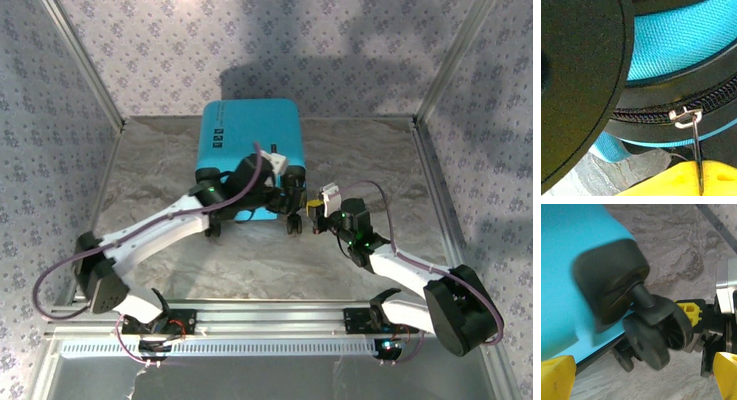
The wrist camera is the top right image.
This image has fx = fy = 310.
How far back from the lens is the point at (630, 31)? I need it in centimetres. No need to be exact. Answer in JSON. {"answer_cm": 6}
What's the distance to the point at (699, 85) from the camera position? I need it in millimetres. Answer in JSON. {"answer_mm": 93}
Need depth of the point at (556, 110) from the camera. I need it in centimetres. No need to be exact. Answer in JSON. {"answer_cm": 6}
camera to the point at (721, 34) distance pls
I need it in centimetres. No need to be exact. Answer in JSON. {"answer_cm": 9}
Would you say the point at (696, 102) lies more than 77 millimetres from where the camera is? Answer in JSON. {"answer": true}
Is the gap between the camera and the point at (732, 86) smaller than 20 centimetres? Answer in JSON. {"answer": true}
